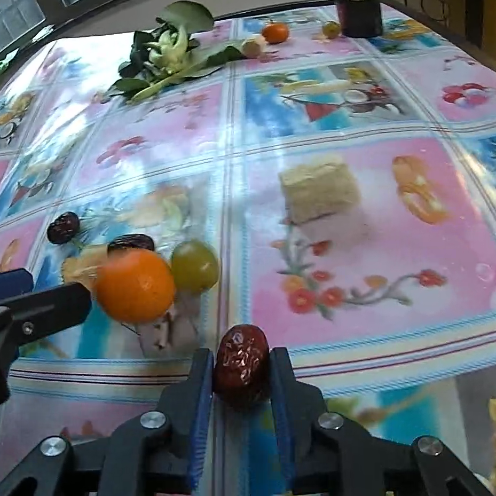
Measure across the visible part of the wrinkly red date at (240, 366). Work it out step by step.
Real span ≈ 3.2 cm
Edges: (240, 409), (241, 324)
Span in the image = √((241 − 240)² + (409 − 324)²) = 85 px
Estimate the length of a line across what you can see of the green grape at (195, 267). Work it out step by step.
Real span ≈ 2.5 cm
Edges: (188, 241), (202, 293)
Span in the image = √((202 − 188)² + (293 − 241)²) = 54 px
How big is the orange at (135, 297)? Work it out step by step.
Real span ≈ 3.2 cm
Edges: (135, 249), (135, 325)
Span in the image = 325 − 249 = 76 px
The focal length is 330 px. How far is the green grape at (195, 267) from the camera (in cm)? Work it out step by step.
Depth = focal length × real span / span in the image = 330 × 2.5 / 54 = 15.3 cm
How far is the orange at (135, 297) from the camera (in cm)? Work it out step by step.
Depth = focal length × real span / span in the image = 330 × 3.2 / 76 = 13.9 cm
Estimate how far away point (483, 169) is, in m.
0.151
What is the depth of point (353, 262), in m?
0.145
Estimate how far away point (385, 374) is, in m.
0.115
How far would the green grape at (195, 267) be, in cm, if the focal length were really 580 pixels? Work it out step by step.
Depth = focal length × real span / span in the image = 580 × 2.5 / 54 = 26.9 cm
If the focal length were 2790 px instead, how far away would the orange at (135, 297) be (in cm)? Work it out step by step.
Depth = focal length × real span / span in the image = 2790 × 3.2 / 76 = 117.5 cm
